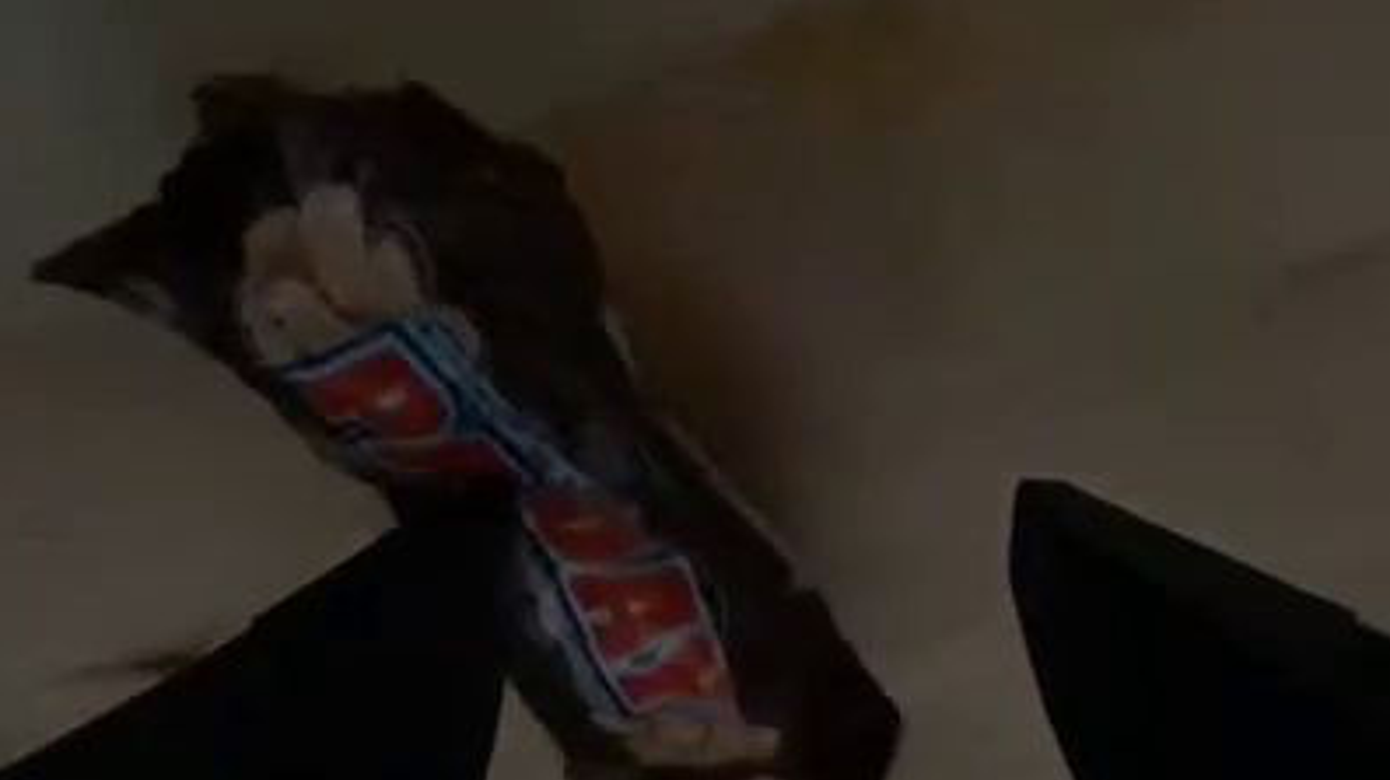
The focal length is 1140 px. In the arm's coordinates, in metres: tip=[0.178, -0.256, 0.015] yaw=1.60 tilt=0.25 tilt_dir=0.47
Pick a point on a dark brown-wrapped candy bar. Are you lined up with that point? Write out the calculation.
Dark brown-wrapped candy bar: pixel (505, 477)
Going straight down, the gripper lands at: (773, 525)
Offset right in the picture ≈ -0.025 m
Offset up in the picture ≈ 0.011 m
Picture right, in the arm's axes = (cos(yaw), sin(yaw)) = (cos(1.60), sin(1.60)) = (-0.029, 1.000)
Picture up, in the arm's axes = (-sin(yaw), cos(yaw)) = (-1.000, -0.029)
Move = offset right * picture right + offset up * picture up = -0.025 * (-0.029, 1.000) + 0.011 * (-1.000, -0.029) = (-0.010, -0.025) m
Goal = tip + move = (0.178, -0.256) + (-0.010, -0.025) = (0.168, -0.281) m
Length of the move = sqrt((-0.010)^2 + (-0.025)^2) = 0.027 m
Lined up (within 0.02 m)? 0.027 >= 0.02, so no
